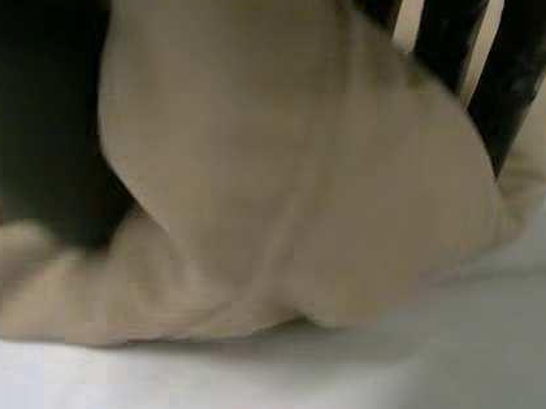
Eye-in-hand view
[request] Not the pixel distance, the real one: how far is the spot at pixel <393, 397> from the spot at pixel <195, 381>?
1) 128 millimeters
2) 70 millimeters
3) 21 millimeters
4) 38 millimeters
[reply] 4
[request] The spot at pixel <129, 403> vs the spot at pixel <492, 260>, which is nearer the lens?
1) the spot at pixel <129, 403>
2) the spot at pixel <492, 260>
[reply] 1
[request] Give me the direct distance from the spot at pixel <254, 349> to the spot at pixel <492, 260>.
1) 39 millimeters
2) 64 millimeters
3) 23 millimeters
4) 14 millimeters
[reply] 2
[request] From this vantage point, how far off is the spot at pixel <255, 349>?
1) 159 millimeters
2) 106 millimeters
[reply] 2
[request] How far into the scene is the spot at pixel <254, 349>, counting from the camera?
1) 106 millimeters
2) 53 millimeters
3) 75 millimeters
[reply] 1
[request] What depth does the camera see the spot at pixel <103, 373> at?
1) 65 millimeters
2) 41 millimeters
3) 26 millimeters
4) 102 millimeters
[reply] 4
